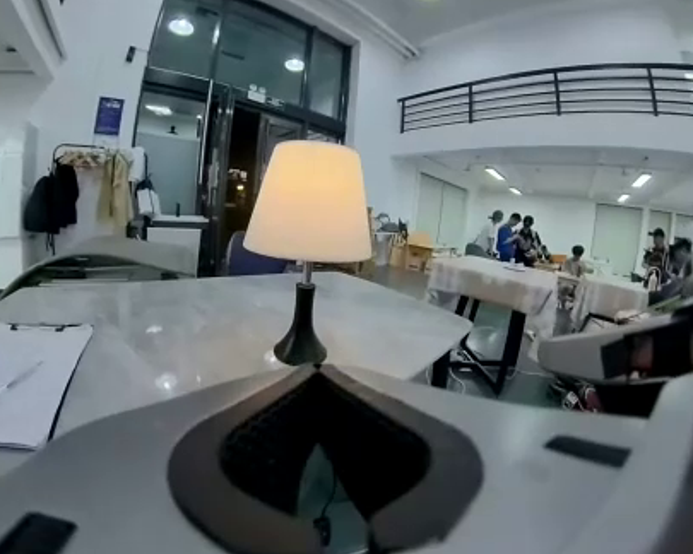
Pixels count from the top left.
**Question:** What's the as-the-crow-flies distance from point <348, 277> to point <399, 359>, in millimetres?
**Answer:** 594 millimetres

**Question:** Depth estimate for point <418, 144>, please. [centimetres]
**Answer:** 470.1 centimetres

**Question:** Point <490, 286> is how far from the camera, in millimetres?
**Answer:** 1401 millimetres

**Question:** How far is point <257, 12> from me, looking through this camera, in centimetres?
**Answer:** 275.5 centimetres

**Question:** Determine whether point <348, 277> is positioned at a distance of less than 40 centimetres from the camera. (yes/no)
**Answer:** No

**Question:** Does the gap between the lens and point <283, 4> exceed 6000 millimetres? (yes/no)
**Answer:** No

